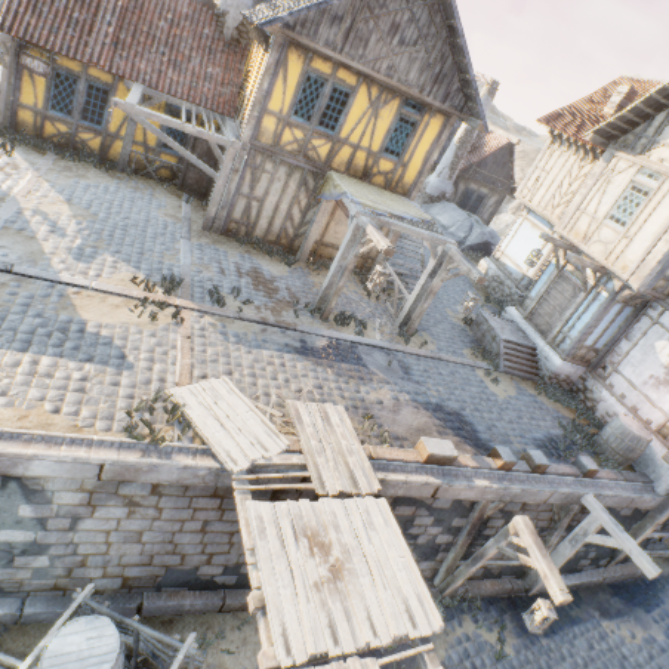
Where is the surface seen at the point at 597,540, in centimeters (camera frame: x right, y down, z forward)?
(574, 443, 1089)

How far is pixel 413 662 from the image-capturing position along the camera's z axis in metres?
10.2

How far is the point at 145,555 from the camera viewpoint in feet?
27.2

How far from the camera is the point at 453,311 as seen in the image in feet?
56.6

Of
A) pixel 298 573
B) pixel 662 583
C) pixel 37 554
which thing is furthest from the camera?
pixel 662 583

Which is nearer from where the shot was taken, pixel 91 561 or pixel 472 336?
pixel 91 561

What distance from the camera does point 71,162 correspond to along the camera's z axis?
1420 centimetres

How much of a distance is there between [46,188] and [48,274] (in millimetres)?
4316

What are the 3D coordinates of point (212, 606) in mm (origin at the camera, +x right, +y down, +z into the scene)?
(-2206, 4830, 9095)

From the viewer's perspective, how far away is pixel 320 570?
673 centimetres

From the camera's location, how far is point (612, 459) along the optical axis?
41.7ft

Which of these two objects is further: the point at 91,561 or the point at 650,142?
the point at 650,142

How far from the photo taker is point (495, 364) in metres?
14.6

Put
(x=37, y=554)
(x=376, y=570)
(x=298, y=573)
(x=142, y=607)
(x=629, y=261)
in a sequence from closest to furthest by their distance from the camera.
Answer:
(x=298, y=573) → (x=376, y=570) → (x=37, y=554) → (x=142, y=607) → (x=629, y=261)

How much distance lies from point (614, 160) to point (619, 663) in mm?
13458

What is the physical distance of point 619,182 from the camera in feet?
46.0

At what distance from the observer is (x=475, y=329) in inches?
639

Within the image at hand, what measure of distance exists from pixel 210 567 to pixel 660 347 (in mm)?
12660

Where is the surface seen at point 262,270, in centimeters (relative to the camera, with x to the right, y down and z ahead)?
(-209, -194, 1367)

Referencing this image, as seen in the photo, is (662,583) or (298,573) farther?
(662,583)

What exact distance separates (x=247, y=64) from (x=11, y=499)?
13437 mm

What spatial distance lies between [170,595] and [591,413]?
1213 centimetres

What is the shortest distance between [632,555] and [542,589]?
330 cm
